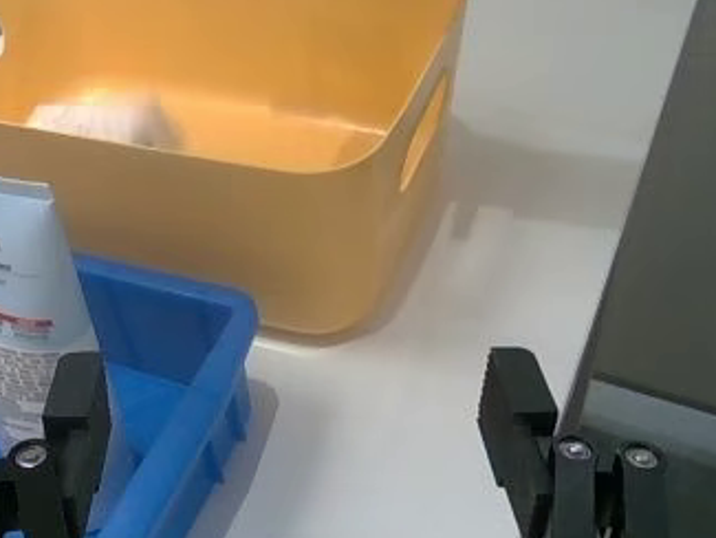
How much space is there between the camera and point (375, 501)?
38.2 centimetres

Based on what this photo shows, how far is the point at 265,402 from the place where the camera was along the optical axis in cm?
42.0

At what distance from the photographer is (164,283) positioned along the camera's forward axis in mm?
376

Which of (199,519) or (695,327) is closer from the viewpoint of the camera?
(199,519)

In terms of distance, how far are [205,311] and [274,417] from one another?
0.234 ft

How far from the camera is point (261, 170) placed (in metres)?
0.357

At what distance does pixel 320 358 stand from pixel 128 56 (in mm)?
265

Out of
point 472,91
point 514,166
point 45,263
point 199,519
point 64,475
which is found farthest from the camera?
point 472,91

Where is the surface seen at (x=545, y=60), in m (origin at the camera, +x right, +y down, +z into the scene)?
(0.132, -0.149, 0.640)

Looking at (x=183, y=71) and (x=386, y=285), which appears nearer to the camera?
(x=386, y=285)

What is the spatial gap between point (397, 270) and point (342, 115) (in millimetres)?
124

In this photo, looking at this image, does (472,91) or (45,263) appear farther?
(472,91)

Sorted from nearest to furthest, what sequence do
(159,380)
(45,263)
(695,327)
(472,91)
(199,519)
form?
1. (45,263)
2. (199,519)
3. (159,380)
4. (472,91)
5. (695,327)

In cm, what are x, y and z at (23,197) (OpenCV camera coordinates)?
(-10.0, -2.1, 25.0)

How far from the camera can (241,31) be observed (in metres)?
0.524

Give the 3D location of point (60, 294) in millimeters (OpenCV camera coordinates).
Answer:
(-97, 8, 274)

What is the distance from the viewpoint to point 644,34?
0.662 m

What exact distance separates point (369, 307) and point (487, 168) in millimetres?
155

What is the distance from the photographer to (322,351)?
0.444 metres

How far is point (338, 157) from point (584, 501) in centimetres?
41.3

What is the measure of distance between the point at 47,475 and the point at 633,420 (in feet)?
4.031

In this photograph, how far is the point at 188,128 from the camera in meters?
0.568

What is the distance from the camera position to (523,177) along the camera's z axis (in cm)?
54.5
